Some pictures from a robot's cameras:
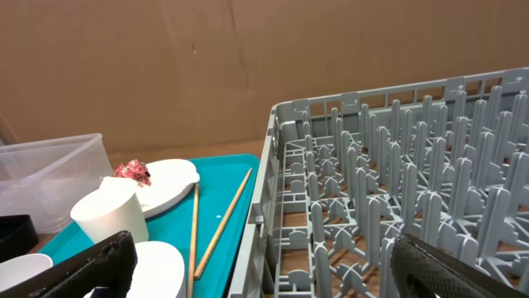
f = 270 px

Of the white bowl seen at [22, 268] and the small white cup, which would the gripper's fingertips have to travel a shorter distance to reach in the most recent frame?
the small white cup
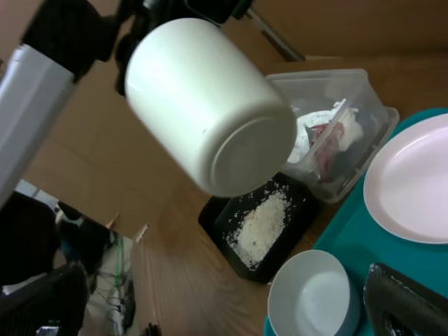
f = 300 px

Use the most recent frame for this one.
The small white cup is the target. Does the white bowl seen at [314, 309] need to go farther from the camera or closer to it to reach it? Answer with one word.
closer
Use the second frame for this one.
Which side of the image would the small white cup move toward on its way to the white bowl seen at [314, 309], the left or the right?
right
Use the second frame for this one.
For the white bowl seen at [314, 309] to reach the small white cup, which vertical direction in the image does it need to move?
up
